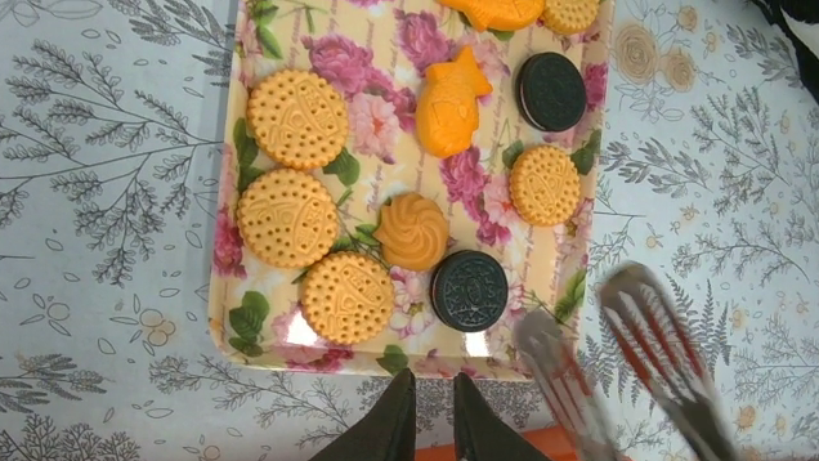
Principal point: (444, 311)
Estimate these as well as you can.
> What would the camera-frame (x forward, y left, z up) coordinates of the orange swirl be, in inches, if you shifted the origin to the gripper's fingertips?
(5.6, 0.6, 2.4)
